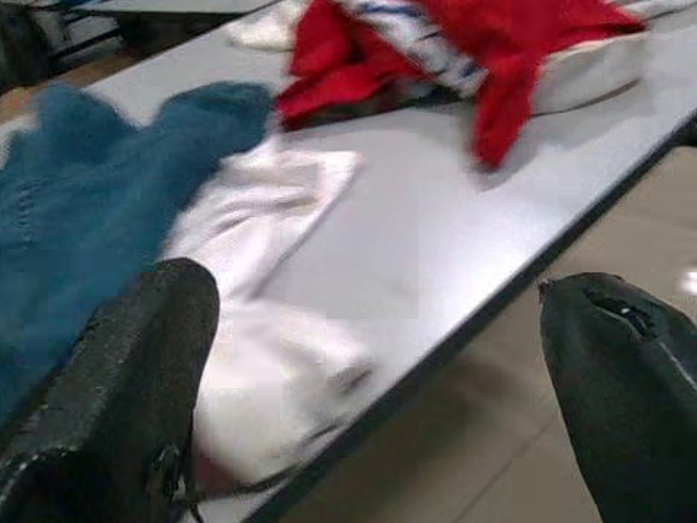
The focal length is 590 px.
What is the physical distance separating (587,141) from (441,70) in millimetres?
112

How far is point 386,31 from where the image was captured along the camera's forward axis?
0.444m

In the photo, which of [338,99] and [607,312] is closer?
[607,312]

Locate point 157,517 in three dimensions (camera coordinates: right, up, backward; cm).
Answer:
(-2.4, -3.3, -7.4)

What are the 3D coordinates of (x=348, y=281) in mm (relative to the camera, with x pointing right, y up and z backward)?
(0, -12, -321)

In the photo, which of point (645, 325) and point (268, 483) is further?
point (268, 483)

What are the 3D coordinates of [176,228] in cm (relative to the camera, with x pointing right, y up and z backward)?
(-10.5, 2.0, -35.6)

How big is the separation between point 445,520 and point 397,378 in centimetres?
74.5

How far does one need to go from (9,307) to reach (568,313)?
0.281 m

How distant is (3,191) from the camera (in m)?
0.382

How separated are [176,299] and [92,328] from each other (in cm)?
1.2

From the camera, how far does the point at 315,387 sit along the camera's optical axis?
0.810 ft

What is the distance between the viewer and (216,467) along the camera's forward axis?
22.3 cm

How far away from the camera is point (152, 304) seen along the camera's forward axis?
7.9 cm

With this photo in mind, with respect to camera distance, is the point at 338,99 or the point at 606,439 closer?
the point at 606,439

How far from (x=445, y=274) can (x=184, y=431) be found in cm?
23.7

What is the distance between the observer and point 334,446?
243 millimetres

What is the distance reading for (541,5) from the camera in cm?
43.3

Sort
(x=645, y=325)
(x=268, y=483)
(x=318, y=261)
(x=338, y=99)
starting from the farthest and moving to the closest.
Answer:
(x=338, y=99) → (x=318, y=261) → (x=268, y=483) → (x=645, y=325)

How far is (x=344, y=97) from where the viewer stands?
1.533ft

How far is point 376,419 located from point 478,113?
216mm

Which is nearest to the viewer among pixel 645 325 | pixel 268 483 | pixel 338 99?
pixel 645 325

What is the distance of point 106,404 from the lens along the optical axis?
0.061 m
